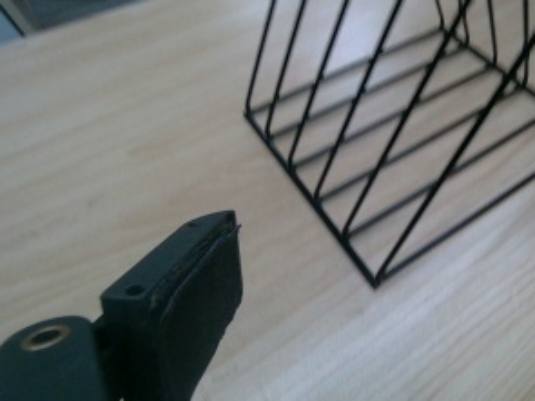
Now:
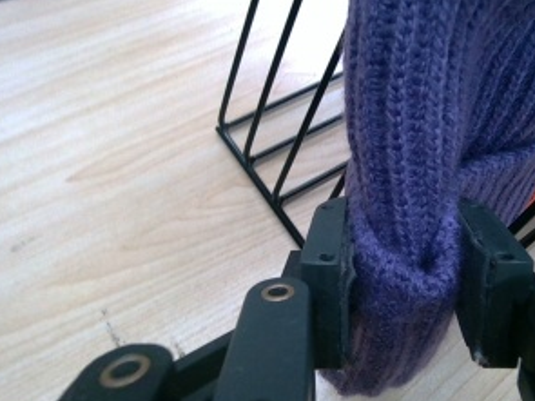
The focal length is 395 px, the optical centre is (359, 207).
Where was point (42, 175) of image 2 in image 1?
[109, 150]
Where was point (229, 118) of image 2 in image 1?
[253, 106]
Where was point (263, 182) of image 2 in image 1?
[281, 153]
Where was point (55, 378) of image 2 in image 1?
hidden
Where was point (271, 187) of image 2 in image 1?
[286, 157]
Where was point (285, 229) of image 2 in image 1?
[298, 188]
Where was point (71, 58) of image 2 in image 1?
[129, 63]
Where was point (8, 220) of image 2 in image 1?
[84, 183]
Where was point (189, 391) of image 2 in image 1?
on the gripper
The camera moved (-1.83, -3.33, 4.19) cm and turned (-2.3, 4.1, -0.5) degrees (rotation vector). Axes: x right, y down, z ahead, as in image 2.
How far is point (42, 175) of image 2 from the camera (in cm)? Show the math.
Match in image 1: (109, 150)
Lens distortion: small
With the camera's turn undone = (109, 150) rotated by (2.3, -4.1, 0.5) degrees = (66, 128)
Shift in y = 128 − 175 = -47 px
Pixels from centre = 128 − 207 = -79 px
Depth = (focal length × move down − pixels from centre × move ahead) / shift = (395 × (-3.33) − (-79) × 4.19) / (-47) = (-1315.35 − (-331.01)) / (-47) = -984.34 / (-47) = 20.9 cm
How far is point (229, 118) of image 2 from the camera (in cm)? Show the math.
Match in image 1: (253, 106)
Lens distortion: small
With the camera's turn undone = (253, 106) rotated by (2.3, -4.1, 0.5) degrees = (222, 85)
Shift in y = 85 − 118 = -33 px
Pixels from centre = 85 − 207 = -122 px
Depth = (focal length × move down − pixels from centre × move ahead) / shift = (395 × (-3.33) − (-122) × 4.19) / (-33) = (-1315.35 − (-511.18)) / (-33) = -804.17 / (-33) = 24.4 cm
